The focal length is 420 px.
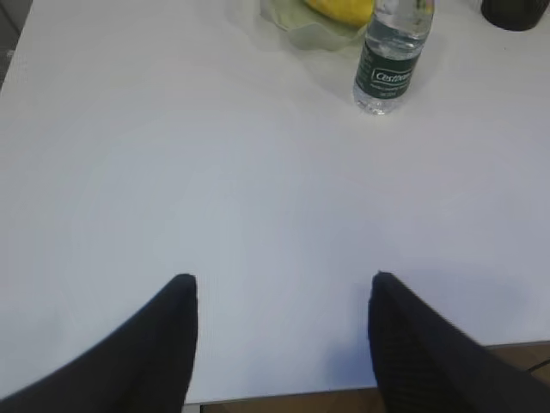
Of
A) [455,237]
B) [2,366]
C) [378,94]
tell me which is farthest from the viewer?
[378,94]

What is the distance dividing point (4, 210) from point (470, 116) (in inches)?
19.87

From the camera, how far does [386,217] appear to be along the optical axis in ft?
1.373

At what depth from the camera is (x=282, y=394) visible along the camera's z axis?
1.098 ft

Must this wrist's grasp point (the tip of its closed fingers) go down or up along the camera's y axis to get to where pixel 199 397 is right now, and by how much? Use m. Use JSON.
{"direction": "down", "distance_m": 0.128}

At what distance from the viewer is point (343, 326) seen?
36.2 cm

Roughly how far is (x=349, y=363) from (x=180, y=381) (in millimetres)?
274

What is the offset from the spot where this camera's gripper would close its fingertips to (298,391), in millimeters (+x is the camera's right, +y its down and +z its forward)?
(16, 125, 215)

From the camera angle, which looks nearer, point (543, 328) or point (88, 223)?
point (543, 328)

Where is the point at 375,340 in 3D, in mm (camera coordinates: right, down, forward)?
(26, 39, 112)

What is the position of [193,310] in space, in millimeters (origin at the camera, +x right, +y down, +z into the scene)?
(-22, 32, 114)

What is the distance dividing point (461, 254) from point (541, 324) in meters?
0.084

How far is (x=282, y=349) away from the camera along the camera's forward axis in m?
0.352

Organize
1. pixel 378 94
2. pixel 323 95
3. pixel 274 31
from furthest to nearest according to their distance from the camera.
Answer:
pixel 274 31 > pixel 323 95 > pixel 378 94

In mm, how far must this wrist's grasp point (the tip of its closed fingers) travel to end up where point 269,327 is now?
255

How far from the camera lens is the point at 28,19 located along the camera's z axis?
0.569 meters

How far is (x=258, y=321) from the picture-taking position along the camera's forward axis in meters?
0.364

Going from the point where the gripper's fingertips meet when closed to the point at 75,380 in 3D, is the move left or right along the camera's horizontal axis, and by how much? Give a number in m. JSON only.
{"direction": "left", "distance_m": 0.035}

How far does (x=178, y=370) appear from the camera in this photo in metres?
0.101

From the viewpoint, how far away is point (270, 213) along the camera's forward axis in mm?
419

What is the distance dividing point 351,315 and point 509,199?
0.208 metres

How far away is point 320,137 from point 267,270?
0.167 m

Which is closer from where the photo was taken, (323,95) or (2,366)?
(2,366)

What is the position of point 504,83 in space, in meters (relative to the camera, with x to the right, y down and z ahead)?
(0.277, -0.131, 0.517)

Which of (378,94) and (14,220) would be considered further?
(378,94)

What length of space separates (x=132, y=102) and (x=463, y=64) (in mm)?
407

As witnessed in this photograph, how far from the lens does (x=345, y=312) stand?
0.368 metres
